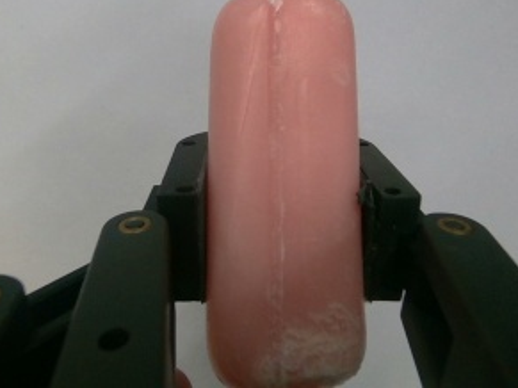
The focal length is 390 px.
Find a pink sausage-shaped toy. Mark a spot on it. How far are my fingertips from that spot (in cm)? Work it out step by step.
Where the fingertips would meet: pixel (264, 157), depth: about 10.8 cm
Pink sausage-shaped toy: pixel (285, 258), depth: about 7.0 cm
Forward = object depth - fingertip depth = 7.0 - 10.8 = -3.8 cm
Right of the fingertips: about 0.2 cm
Down from the fingertips: about 2.0 cm
Straight-line distance = sqrt(forward^2 + right^2 + down^2) = sqrt((-3.8)^2 + 0.2^2 + 2.0^2) = 4.3 cm
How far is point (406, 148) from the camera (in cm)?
18.9
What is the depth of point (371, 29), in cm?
20.4
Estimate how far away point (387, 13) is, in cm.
20.7
